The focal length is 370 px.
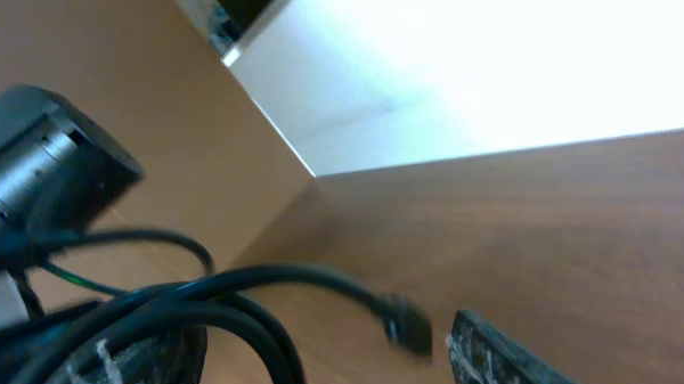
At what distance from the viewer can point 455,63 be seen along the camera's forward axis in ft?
1.679

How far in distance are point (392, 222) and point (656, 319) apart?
35.8 centimetres

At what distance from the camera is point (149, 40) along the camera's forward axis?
0.802m

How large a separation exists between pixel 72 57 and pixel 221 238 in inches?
19.08

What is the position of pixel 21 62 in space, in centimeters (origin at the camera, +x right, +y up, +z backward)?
(-60.8, 24.6, -67.8)

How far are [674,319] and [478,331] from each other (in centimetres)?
28.4

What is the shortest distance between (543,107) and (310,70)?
0.421 meters

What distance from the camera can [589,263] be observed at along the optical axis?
338mm

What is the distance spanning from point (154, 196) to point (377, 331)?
0.608 m

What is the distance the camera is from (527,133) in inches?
20.34

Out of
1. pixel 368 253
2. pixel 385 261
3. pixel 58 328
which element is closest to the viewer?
pixel 58 328

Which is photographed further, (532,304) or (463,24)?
(463,24)

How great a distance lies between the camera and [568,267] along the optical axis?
0.348m

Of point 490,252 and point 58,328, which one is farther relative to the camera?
point 490,252

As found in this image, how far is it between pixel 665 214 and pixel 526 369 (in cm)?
36.9

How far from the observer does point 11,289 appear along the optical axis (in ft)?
0.517

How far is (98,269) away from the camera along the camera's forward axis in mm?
740

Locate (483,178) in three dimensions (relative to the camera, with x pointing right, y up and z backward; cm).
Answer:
(20.6, 2.0, -54.4)

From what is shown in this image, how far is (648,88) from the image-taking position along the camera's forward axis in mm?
391

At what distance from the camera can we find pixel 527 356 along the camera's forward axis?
2.72 inches

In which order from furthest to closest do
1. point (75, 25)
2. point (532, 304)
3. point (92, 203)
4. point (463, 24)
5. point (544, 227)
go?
point (75, 25) > point (463, 24) > point (544, 227) > point (532, 304) > point (92, 203)

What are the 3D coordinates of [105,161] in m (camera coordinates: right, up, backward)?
(-0.113, 0.015, -0.172)
